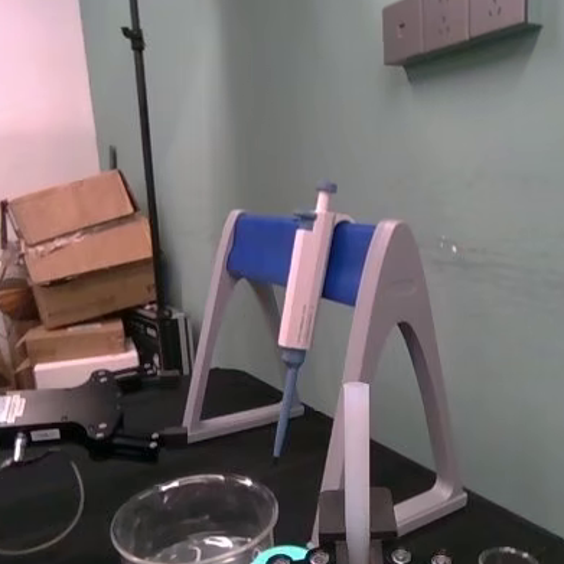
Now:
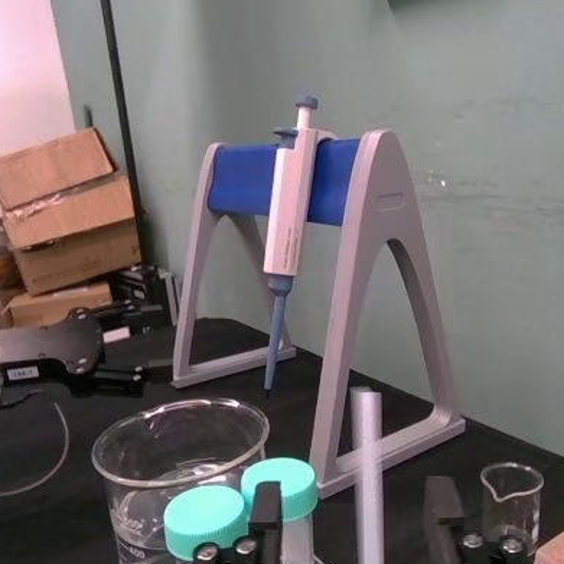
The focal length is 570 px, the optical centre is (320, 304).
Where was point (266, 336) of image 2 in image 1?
[276, 393]
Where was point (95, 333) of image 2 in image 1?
[116, 398]
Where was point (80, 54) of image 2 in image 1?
[109, 97]
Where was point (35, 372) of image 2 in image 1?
[56, 434]
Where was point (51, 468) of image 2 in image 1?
[62, 522]
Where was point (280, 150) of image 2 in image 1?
[299, 231]
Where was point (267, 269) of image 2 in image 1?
[282, 342]
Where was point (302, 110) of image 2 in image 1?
[321, 194]
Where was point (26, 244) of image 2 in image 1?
[45, 279]
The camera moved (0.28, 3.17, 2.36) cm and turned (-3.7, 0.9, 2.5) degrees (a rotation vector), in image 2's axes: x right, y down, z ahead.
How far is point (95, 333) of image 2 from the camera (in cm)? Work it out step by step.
Same point in image 1: (116, 398)
Lens distortion: small
With the camera's turn undone = (116, 398) rotated by (3.7, -0.9, -2.5) degrees = (111, 370)
Parallax in y = 370 - 333 = 37 px
Pixels from centre = 370 - 304 = 66 px
Depth = (focal length * move down - pixels from centre * move ahead) / parallax = (570 * 3.17 - 66 * 2.36) / 37 = (1806.9 - 155.76) / 37 = 1651.14 / 37 = 44.6 cm
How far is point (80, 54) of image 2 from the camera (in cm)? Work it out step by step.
Same point in image 1: (109, 97)
Lens distortion: small
With the camera's turn undone = (109, 97) rotated by (3.7, -0.9, -2.5) degrees = (83, 63)
Parallax in y = 63 - 54 = 9 px, too small to triangulate
Depth by eye ~ 216.8 cm
